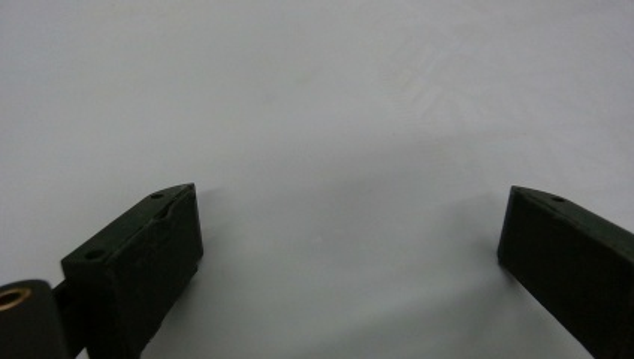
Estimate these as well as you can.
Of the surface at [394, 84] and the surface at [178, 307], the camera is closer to the surface at [178, 307].
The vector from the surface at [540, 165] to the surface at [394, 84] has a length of 0.06m.
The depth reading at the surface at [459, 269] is 0.10m.
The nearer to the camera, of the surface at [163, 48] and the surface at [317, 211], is the surface at [317, 211].
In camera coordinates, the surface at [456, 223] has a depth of 0.10m.
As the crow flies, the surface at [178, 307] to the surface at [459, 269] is 0.08m.
